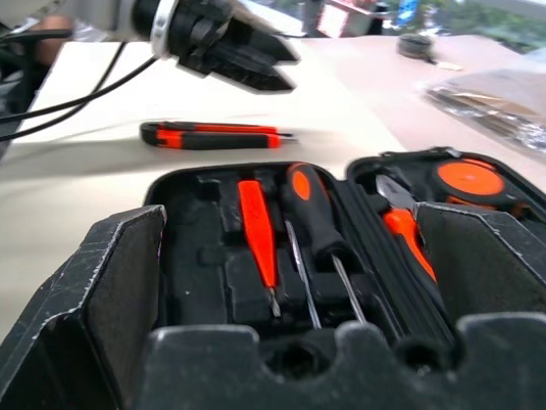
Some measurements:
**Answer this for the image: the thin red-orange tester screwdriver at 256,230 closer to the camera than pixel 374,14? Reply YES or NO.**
YES

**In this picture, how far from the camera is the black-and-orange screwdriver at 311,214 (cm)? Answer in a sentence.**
In this image, the depth of the black-and-orange screwdriver at 311,214 is roughly 26.4 cm.

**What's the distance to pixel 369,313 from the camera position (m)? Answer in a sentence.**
The distance between the lens and pixel 369,313 is 0.218 m.

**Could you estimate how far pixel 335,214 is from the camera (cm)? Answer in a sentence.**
The distance between the lens and pixel 335,214 is 28.1 cm.

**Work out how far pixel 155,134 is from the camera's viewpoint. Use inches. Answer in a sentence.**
Relative to the camera, pixel 155,134 sits at a depth of 14.8 in.

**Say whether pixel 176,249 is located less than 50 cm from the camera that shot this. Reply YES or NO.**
YES

